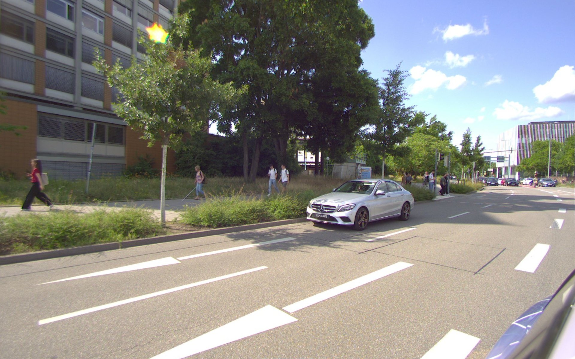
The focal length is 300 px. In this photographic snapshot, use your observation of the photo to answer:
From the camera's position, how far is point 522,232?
26.5ft

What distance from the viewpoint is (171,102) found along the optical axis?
717cm

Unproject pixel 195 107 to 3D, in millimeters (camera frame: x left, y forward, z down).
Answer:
(2337, 7846, -1753)

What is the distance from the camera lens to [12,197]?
35.8ft

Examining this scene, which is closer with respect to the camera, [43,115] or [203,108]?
[203,108]

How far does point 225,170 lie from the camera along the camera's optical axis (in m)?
30.7

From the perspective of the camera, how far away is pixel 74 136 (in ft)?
65.5

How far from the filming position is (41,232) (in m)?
5.61

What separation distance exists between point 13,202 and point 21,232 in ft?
19.6

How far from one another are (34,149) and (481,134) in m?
46.1

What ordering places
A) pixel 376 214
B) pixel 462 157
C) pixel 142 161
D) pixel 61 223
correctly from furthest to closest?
pixel 462 157, pixel 142 161, pixel 376 214, pixel 61 223

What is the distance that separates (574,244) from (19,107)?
24737 millimetres

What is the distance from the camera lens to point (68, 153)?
64.7ft

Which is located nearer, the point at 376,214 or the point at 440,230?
the point at 440,230

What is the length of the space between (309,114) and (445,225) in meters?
10.9

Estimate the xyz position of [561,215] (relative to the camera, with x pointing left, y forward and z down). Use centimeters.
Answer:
(-1101, 1176, 149)

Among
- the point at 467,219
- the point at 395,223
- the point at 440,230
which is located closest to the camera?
the point at 440,230

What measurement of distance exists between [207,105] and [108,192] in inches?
327

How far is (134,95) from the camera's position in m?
6.34

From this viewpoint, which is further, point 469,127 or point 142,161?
point 469,127

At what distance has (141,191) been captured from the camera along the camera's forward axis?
14100mm

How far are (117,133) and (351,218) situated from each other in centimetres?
2105

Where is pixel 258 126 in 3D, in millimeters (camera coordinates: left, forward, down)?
(1420, 16939, -2742)
